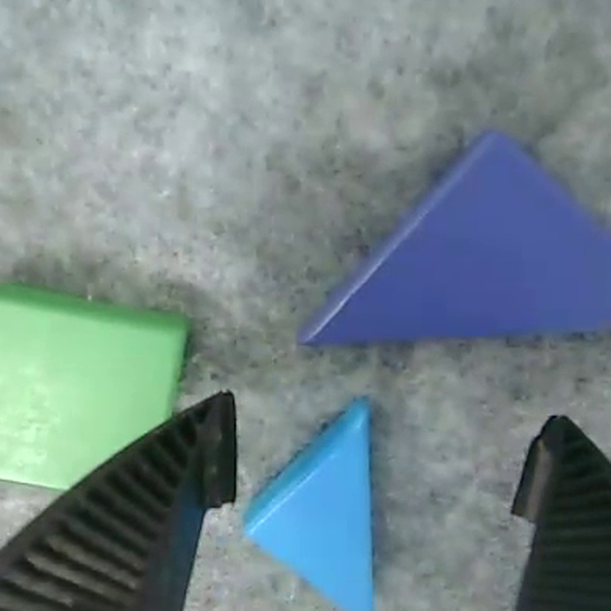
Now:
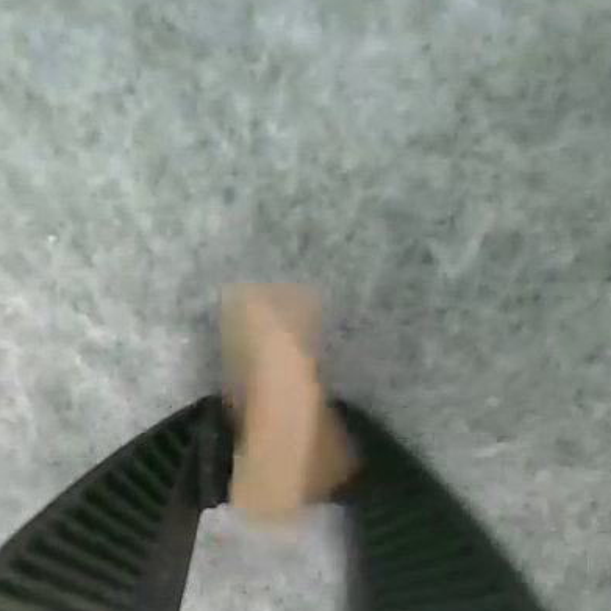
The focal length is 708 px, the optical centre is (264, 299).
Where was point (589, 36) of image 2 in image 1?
out of view
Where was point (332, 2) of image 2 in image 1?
out of view
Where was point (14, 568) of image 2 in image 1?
on the gripper
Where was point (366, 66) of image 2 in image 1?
out of view
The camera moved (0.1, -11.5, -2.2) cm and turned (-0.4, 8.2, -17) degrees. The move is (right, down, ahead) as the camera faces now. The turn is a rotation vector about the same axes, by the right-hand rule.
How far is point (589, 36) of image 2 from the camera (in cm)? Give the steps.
Same point in image 1: out of view, so can't triangulate
Depth by eye: about 10.3 cm
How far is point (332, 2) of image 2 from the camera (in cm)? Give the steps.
Same point in image 1: out of view, so can't triangulate
Depth by eye: about 10.1 cm
